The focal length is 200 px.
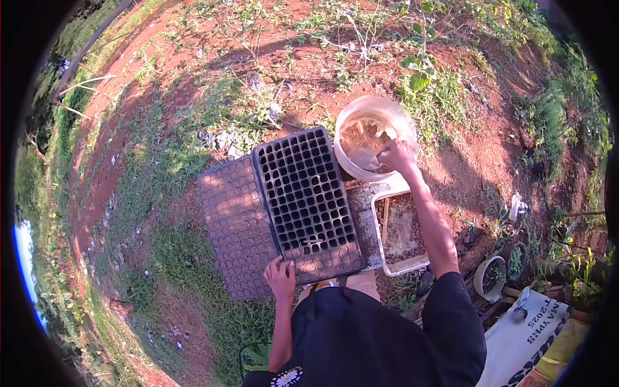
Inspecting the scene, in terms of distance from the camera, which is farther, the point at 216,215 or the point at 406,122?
the point at 216,215

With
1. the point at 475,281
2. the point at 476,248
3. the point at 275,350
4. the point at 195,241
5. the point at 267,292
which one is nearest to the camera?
the point at 275,350

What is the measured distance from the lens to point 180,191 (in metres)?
1.627

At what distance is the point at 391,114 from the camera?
58.9cm

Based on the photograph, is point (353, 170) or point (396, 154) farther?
point (353, 170)

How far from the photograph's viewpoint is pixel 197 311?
4.893 ft

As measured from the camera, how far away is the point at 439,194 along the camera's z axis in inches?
53.94

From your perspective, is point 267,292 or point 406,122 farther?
point 267,292

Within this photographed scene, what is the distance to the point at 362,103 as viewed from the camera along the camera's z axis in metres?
0.555

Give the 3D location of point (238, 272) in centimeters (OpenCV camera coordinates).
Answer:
(-30.1, 29.6, 67.6)

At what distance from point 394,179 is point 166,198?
2082 mm

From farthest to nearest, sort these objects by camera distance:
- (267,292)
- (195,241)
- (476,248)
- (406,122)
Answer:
(195,241), (476,248), (267,292), (406,122)

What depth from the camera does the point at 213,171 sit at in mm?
705

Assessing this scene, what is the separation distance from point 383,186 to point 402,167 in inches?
10.24

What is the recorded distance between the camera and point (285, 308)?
0.529 meters

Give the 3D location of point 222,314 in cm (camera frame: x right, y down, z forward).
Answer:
(-87.1, 110.3, 143.0)

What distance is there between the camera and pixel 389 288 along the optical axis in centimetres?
129.1

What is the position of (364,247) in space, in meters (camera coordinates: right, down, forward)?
(0.171, 0.191, 0.692)

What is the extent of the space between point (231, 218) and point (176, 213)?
4.501 ft

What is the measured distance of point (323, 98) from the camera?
145.2cm

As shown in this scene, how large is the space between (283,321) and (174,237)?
5.068 ft

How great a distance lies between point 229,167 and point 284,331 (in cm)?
59.8

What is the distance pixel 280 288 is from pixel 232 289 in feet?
0.873
